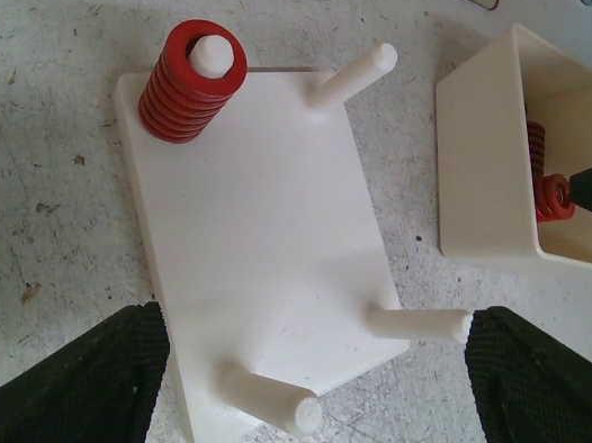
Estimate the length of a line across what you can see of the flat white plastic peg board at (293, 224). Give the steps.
True span ~ 16.1 cm
Endpoints: (261, 69), (329, 390)
Span in pixels = sqrt((329 - 261)**2 + (390 - 69)**2) = 328 px
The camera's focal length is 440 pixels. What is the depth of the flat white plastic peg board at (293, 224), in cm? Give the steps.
Distance = focal length * true span / span in pixels = 440 * 16.1 / 328 = 21.6 cm
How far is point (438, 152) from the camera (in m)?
0.307
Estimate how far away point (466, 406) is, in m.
0.265
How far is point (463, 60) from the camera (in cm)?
35.4
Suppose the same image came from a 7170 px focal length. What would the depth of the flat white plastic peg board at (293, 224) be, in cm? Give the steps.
Distance = focal length * true span / span in pixels = 7170 * 16.1 / 328 = 351.9 cm
